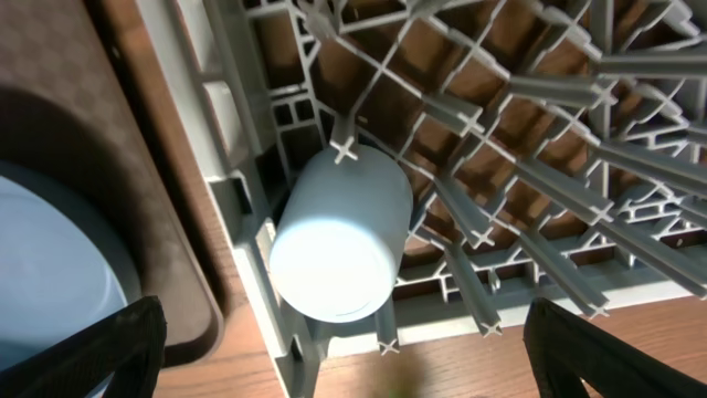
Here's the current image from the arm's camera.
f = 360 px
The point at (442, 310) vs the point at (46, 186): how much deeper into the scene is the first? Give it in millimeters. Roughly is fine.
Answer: roughly 49 mm
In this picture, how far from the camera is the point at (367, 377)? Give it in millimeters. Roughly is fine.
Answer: roughly 314 mm
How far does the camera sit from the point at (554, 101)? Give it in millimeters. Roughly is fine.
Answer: roughly 167 mm
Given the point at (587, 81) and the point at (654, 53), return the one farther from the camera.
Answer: the point at (654, 53)
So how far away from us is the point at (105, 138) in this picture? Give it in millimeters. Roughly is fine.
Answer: roughly 238 mm
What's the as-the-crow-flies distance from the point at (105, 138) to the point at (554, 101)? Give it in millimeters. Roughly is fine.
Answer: roughly 269 mm
